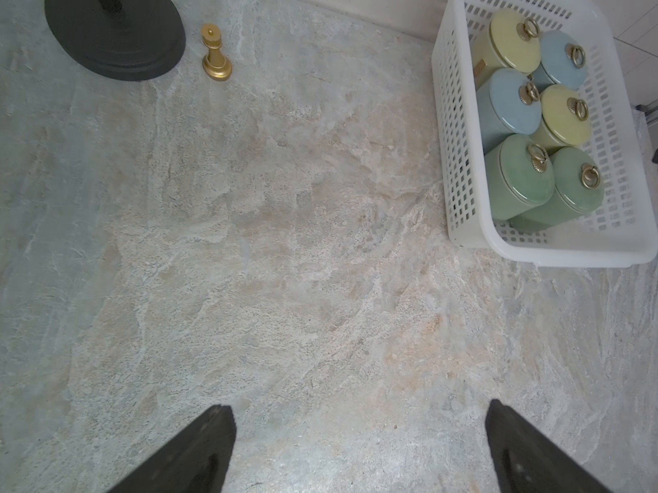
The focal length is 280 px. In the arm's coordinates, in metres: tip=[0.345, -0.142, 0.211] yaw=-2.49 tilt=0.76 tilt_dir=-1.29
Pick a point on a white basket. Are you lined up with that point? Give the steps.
White basket: pixel (609, 238)
Spot straight below the gripper: (298, 355)
Offset right in the image ~ 0.403 m
Offset up in the image ~ 0.136 m
Image right, in the arm's axes = (cos(yaw), sin(yaw)) = (cos(-2.49), sin(-2.49)) = (-0.795, -0.606)
Image up, in the arm's axes = (-sin(yaw), cos(yaw)) = (0.606, -0.795)
Move = offset right * image right + offset up * image up = 0.403 * (-0.795, -0.606) + 0.136 * (0.606, -0.795) = (-0.238, -0.352) m
Target = tip + move = (0.345, -0.142) + (-0.238, -0.352) = (0.107, -0.494) m
Length of the move = sqrt((-0.238)**2 + (-0.352)**2) = 0.425 m
Lined up (within 0.02 m)? 0.425 >= 0.02, so no
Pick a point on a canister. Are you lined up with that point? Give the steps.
Canister: pixel (519, 170)
Spot straight below the gripper: (298, 355)
Offset right in the image ~ 0.215 m
Offset up in the image ~ 0.182 m
Image right, in the arm's axes = (cos(yaw), sin(yaw)) = (cos(-2.49), sin(-2.49)) = (-0.795, -0.606)
Image up, in the arm's axes = (-sin(yaw), cos(yaw)) = (0.606, -0.795)
Move = offset right * image right + offset up * image up = 0.215 * (-0.795, -0.606) + 0.182 * (0.606, -0.795) = (-0.061, -0.275) m
Target = tip + move = (0.345, -0.142) + (-0.061, -0.275) = (0.284, -0.417) m
Length of the move = sqrt((-0.061)**2 + (-0.275)**2) = 0.282 m
Lined up (within 0.02 m)? 0.282 >= 0.02, so no
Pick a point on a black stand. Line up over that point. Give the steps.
Black stand: pixel (124, 38)
Spot straight below the gripper: (298, 355)
Offset right in the image ~ -0.180 m
Offset up in the image ~ 0.278 m
Image right, in the arm's axes = (cos(yaw), sin(yaw)) = (cos(-2.49), sin(-2.49)) = (-0.795, -0.606)
Image up, in the arm's axes = (-sin(yaw), cos(yaw)) = (0.606, -0.795)
Move = offset right * image right + offset up * image up = -0.180 * (-0.795, -0.606) + 0.278 * (0.606, -0.795) = (0.312, -0.112) m
Target = tip + move = (0.345, -0.142) + (0.312, -0.112) = (0.657, -0.254) m
Length of the move = sqrt(0.312**2 + (-0.112)**2) = 0.331 m
Lined up before moving (within 0.02 m)? 0.331 >= 0.02, so no
